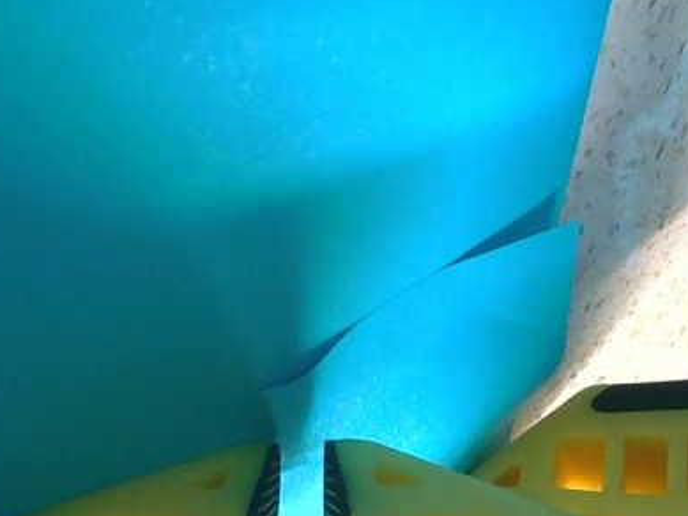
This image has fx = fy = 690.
range to the spot at pixel 503,235: 0.111 m
real distance the spot at pixel 375,234 to the spot at pixel 434,432: 0.051 m
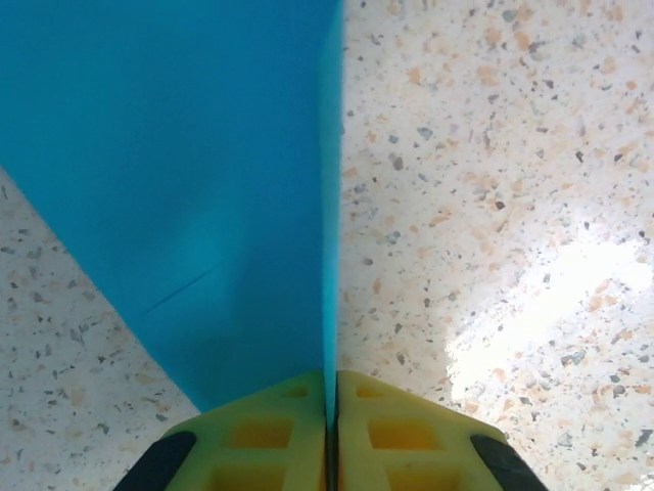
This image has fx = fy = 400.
range to the spot at pixel 126,227: 0.104 m
real distance the spot at pixel 126,227 to the spot at pixel 189,391: 0.047 m
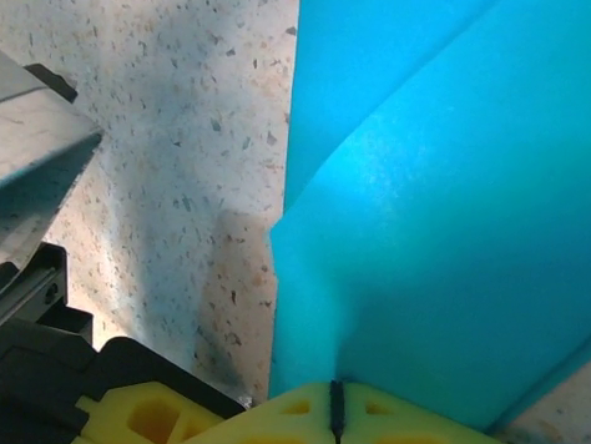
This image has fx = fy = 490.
range to the spot at pixel 188,11: 0.120 m
real distance the spot at pixel 360,256 to the spot at pixel 101,440: 0.063 m
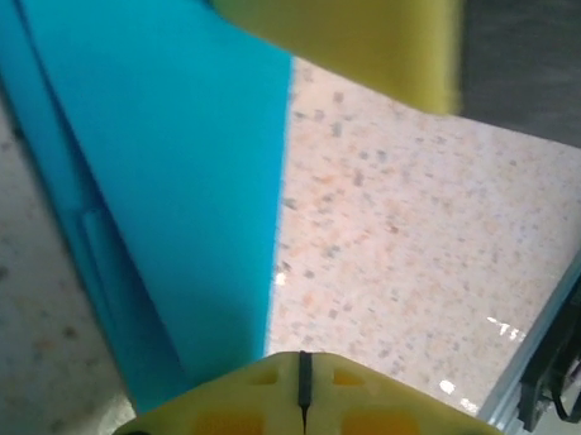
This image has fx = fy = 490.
range to the spot at pixel 85,123: 0.065 m
real distance the spot at pixel 63,267 to the spot at pixel 313,383: 0.041 m
